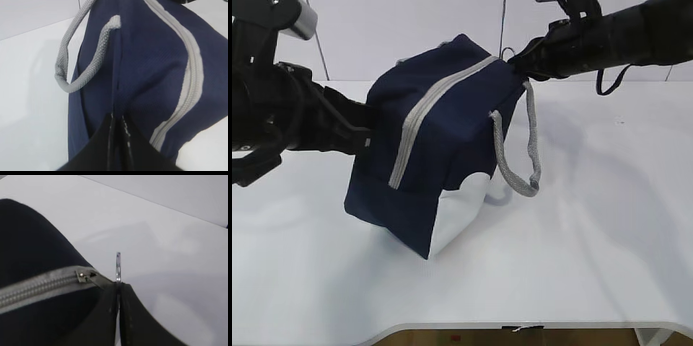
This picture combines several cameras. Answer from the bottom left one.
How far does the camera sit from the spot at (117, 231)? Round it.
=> about 40 cm
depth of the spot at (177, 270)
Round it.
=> about 33 cm
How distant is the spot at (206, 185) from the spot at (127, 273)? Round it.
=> about 20 cm
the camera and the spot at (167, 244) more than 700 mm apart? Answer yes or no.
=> no
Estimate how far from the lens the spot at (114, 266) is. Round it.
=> about 35 cm
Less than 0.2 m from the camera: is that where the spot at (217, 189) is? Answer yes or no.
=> no
